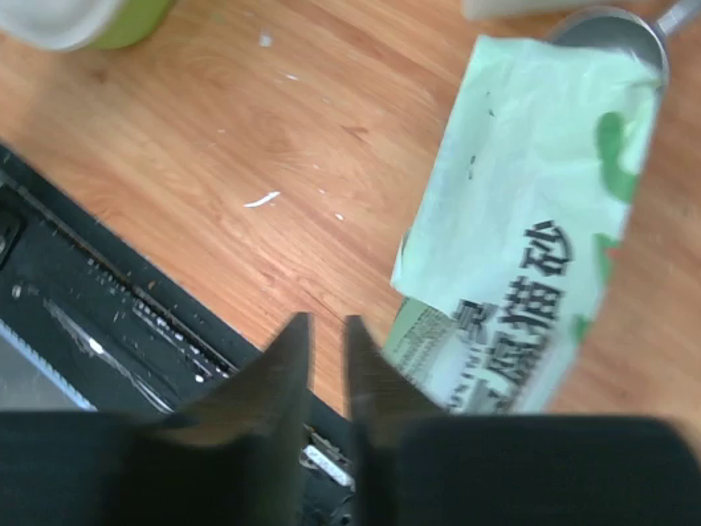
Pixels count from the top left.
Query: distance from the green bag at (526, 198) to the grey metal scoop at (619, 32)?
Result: ~14.4 cm
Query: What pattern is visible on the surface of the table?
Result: The table surface has a light brown wood grain pattern.
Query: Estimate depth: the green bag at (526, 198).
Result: ~26.5 cm
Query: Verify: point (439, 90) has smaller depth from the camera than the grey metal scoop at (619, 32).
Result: no
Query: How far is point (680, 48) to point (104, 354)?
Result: ~54.5 cm
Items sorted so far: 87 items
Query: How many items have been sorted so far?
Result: 87 items
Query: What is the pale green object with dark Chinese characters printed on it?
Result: It is a pale green packaging bag that appears to be for cat litter.
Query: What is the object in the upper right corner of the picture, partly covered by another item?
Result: It appears to be a grey metal scoop with a handle.
